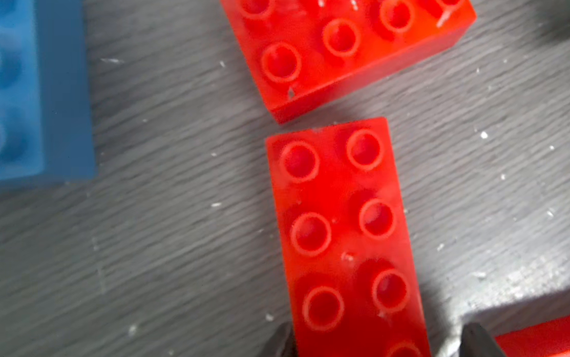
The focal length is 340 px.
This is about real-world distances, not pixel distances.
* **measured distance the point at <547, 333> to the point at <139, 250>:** 11.8 cm
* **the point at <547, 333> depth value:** 8.8 cm
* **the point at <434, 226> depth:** 9.9 cm
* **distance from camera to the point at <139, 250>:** 10.7 cm
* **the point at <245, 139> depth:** 10.6 cm
